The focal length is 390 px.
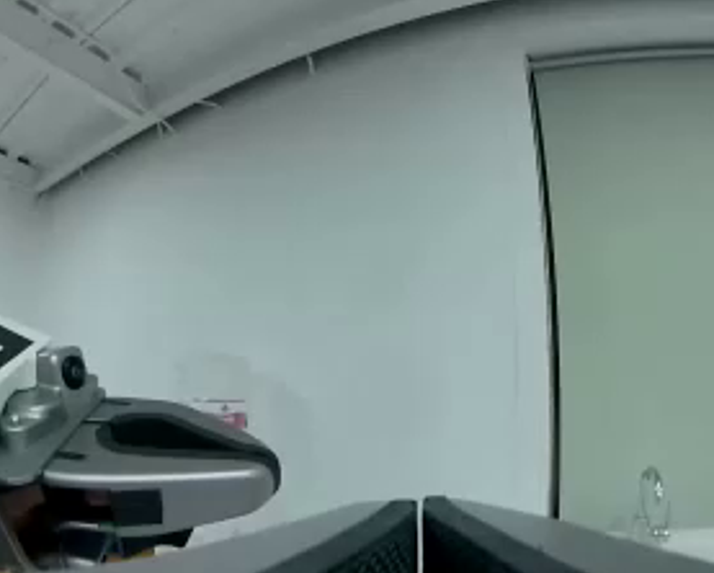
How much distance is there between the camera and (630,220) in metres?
1.113

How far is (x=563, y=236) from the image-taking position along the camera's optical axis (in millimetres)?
1206

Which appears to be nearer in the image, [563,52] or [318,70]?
[563,52]

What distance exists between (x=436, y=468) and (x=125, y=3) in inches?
92.47

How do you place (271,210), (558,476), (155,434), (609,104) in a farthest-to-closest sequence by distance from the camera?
1. (271,210)
2. (609,104)
3. (558,476)
4. (155,434)

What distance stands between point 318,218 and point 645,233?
1.184 m

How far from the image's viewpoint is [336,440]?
1276mm

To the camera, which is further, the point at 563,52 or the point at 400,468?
the point at 563,52

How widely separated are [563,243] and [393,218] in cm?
59.6

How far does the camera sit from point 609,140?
1.201 m

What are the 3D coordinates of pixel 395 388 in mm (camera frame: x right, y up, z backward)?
(121, -328, -1220)

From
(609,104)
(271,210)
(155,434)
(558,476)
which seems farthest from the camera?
(271,210)

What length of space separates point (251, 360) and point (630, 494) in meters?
1.430

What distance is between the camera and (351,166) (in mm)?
1497

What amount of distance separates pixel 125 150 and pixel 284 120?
4.656 feet

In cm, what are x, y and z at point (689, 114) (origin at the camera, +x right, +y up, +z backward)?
(119.9, 66.9, -107.9)

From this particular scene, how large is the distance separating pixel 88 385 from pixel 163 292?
1.871m

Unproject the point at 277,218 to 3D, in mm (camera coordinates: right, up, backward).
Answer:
(-332, 282, -1615)

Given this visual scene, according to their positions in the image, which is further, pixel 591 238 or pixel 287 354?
pixel 287 354

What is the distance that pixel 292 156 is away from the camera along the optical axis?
1.659m

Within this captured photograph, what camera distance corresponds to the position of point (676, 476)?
0.868m

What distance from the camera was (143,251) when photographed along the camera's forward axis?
2043mm

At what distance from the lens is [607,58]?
1.257 m
